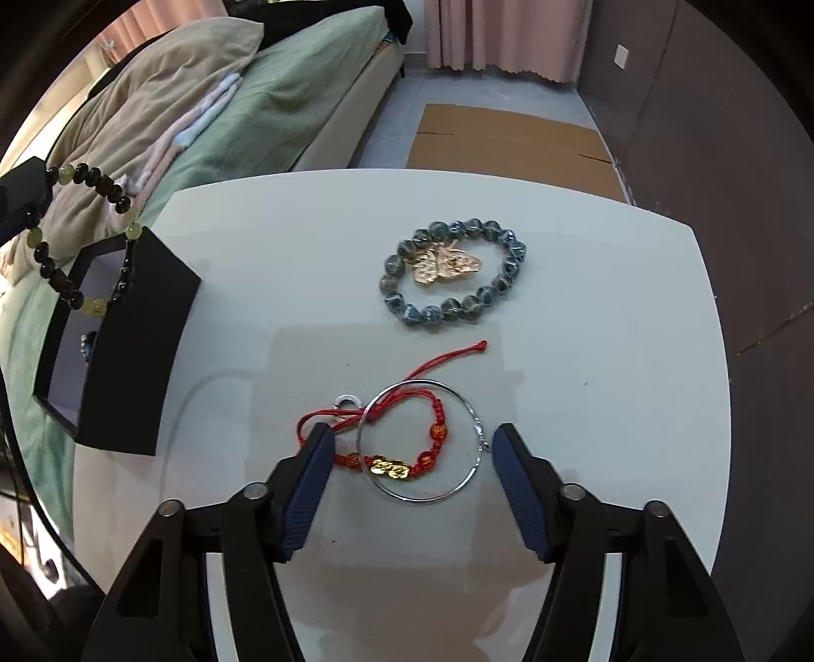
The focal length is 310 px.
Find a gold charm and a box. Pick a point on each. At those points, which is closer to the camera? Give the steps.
Gold charm: at (439, 260), depth ≈ 14.6 cm
Box: at (459, 139), depth ≈ 82.7 cm
Depths: 14.6 < 82.7
Answer: gold charm
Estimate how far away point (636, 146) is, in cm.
61.1
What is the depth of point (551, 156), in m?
0.778
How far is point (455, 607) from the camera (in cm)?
9.9
